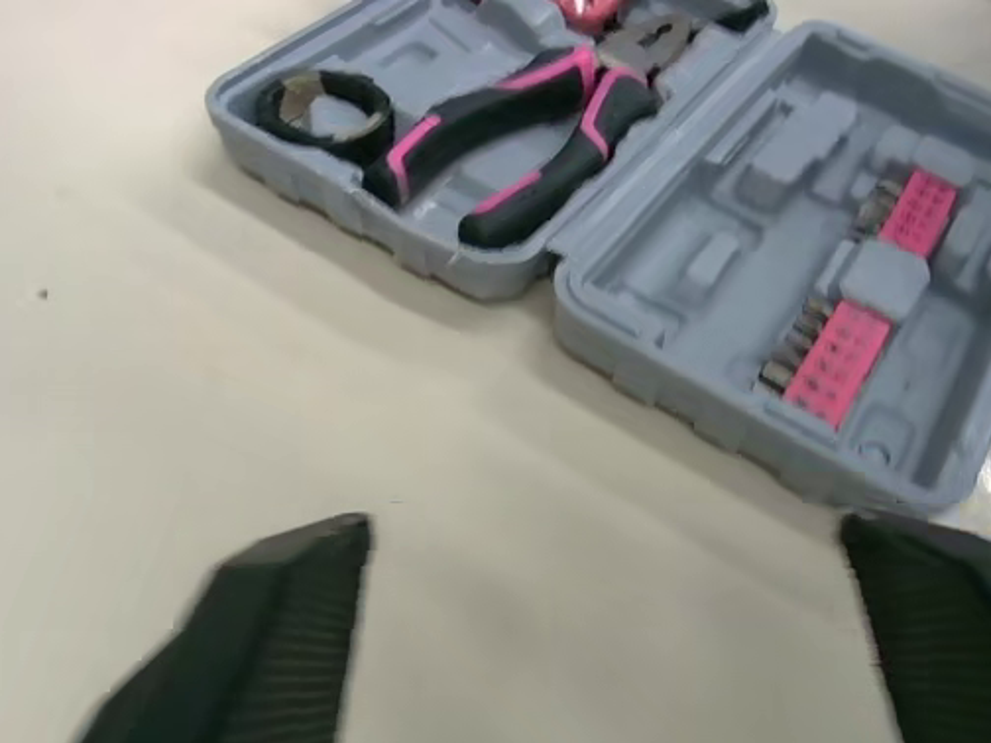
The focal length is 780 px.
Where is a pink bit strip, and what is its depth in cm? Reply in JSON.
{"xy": [828, 382], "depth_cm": 20.2}
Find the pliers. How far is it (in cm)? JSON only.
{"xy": [600, 79], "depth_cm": 26.3}
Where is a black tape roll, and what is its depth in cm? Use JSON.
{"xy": [360, 146], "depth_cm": 23.3}
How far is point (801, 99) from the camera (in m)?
0.282
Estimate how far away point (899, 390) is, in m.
0.213
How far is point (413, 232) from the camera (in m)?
0.212
